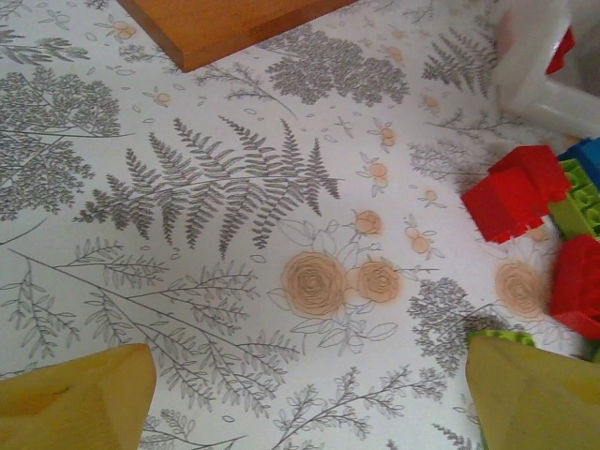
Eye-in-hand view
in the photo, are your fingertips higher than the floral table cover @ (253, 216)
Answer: nope
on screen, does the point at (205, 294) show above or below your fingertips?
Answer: above
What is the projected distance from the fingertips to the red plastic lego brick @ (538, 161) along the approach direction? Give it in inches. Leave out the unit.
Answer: 7.3
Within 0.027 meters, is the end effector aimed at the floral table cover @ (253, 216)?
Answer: nope
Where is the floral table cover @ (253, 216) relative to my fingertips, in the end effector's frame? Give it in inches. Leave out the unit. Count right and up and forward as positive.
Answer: -1.3, -0.8, 5.4
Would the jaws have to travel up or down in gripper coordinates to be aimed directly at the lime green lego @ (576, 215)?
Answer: down
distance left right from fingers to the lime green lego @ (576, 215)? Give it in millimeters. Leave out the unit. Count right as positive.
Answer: 197
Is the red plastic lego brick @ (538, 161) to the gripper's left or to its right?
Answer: right
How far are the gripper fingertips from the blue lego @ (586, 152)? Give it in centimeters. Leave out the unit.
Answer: 30.1
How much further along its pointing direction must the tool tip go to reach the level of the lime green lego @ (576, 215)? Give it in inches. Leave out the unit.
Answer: 6.8
